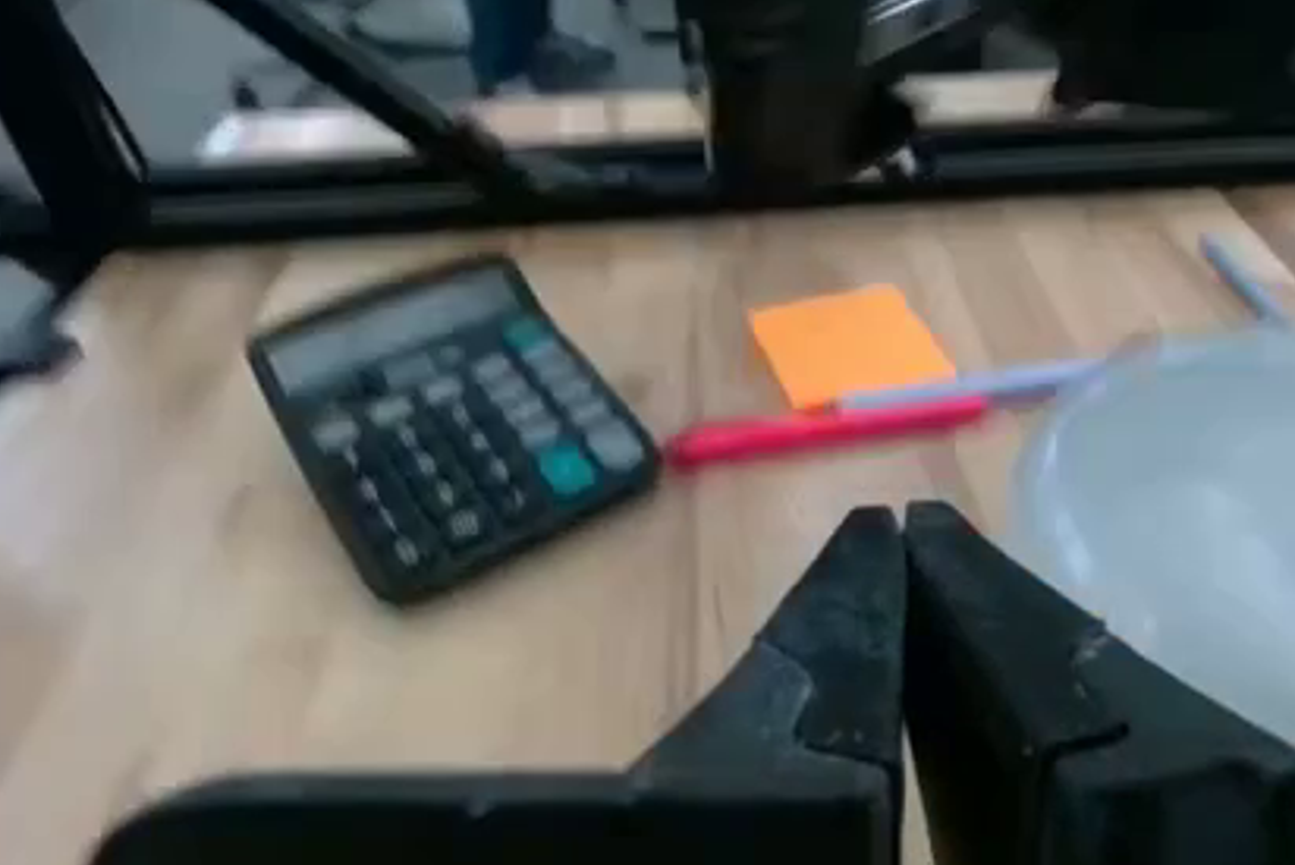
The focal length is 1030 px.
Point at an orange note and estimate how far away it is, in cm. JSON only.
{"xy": [850, 344], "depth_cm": 46.1}
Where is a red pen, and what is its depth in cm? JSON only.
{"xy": [718, 441], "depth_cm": 40.1}
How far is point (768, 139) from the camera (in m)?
0.180
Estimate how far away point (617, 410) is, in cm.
40.2
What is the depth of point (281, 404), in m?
0.388
